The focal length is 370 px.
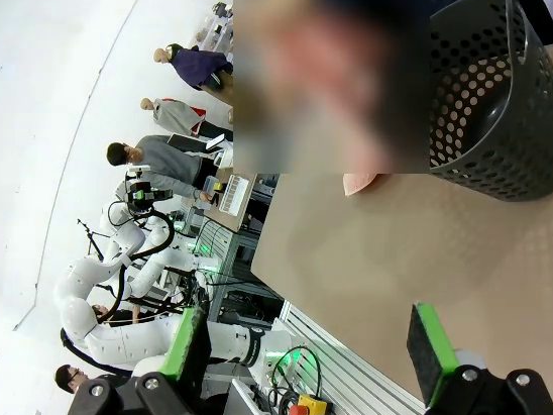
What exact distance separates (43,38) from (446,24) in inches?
171.13

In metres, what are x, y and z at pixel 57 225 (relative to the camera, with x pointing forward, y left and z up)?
(3.609, 2.486, -0.190)

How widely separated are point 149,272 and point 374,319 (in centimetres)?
165.7

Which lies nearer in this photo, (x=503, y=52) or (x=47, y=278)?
(x=503, y=52)

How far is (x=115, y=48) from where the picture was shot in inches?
141.77

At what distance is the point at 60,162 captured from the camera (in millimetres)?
3540

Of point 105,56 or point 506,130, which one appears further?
point 105,56

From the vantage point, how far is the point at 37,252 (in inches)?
139.17

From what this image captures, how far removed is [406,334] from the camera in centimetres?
56.3

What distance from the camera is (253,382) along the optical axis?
4.332 feet

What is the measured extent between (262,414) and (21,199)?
372.9 centimetres

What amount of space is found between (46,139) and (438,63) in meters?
4.114

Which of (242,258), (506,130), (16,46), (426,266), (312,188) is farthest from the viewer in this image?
(16,46)

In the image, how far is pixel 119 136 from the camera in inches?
149.05

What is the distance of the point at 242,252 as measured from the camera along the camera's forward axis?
92.90 inches

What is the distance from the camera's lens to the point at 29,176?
3416mm

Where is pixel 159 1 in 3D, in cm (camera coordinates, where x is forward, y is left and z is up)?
(370.8, 140.7, 244.0)

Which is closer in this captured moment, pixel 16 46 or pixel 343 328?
pixel 343 328

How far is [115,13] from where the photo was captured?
3.524 metres

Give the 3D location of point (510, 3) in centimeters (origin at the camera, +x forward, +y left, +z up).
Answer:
(27.9, -23.8, 21.4)

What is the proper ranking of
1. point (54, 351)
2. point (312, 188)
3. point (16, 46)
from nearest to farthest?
point (312, 188)
point (16, 46)
point (54, 351)

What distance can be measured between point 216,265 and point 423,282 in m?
1.771

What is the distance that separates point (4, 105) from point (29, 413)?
3234mm
